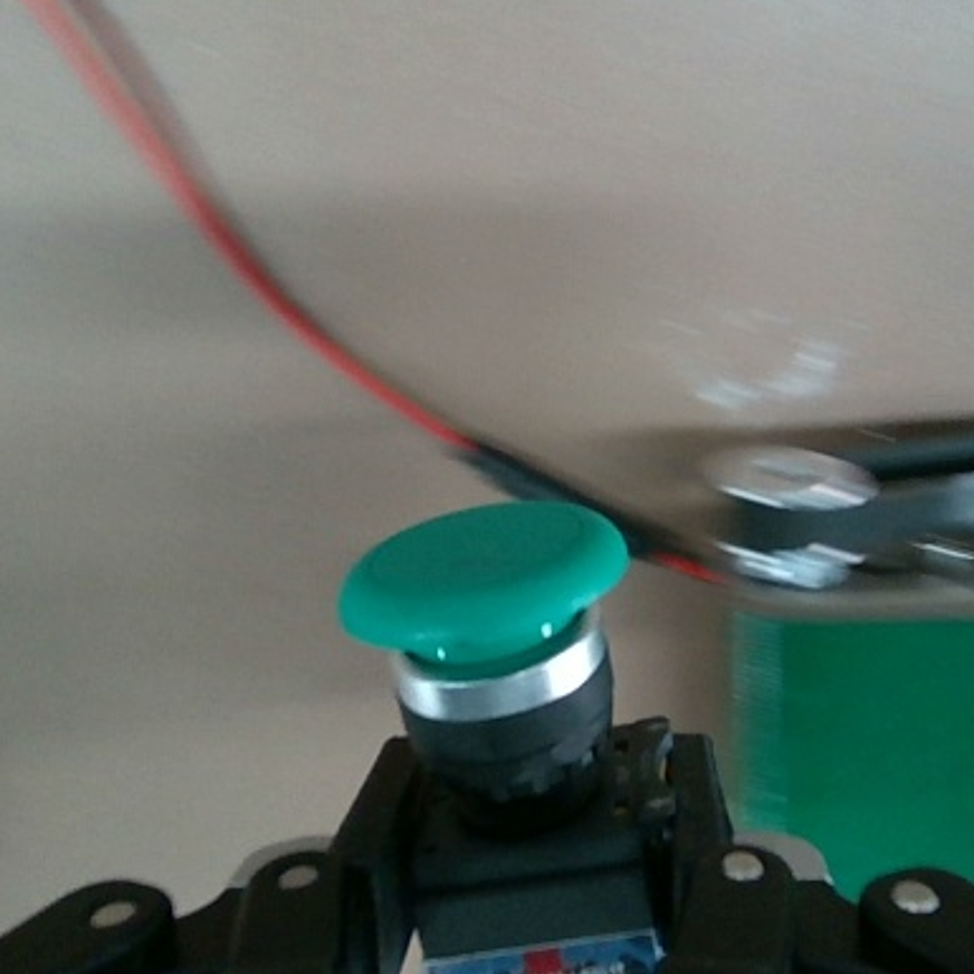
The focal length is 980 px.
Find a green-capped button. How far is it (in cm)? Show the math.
Position in the image: (481, 585)
Edge pixels: (339, 605), (623, 569)
Size in pixels = √((623 − 339)² + (605 − 569)²) = 286 px
Physical size ≈ 3.7 cm
Distance = focal length × physical size ÷ size in pixels = 980 × 3.7 ÷ 286 = 12.7 cm
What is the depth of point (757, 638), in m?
0.202
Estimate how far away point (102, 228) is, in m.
0.241
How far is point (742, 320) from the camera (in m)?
0.248
